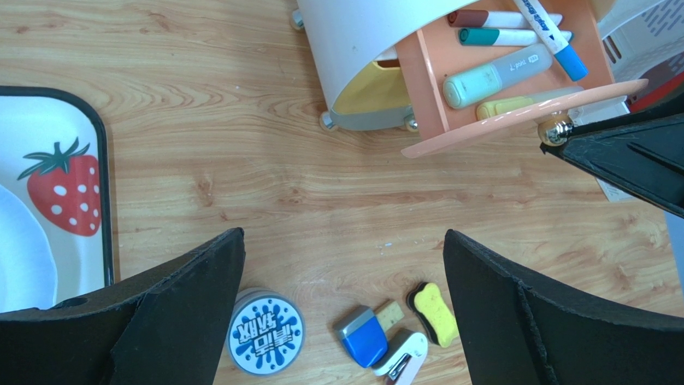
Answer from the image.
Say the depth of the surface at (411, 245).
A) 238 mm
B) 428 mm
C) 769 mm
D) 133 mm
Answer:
B)
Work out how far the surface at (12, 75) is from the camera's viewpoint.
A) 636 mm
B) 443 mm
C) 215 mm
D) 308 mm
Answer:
D)
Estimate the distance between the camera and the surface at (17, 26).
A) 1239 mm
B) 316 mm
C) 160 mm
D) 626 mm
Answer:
B)
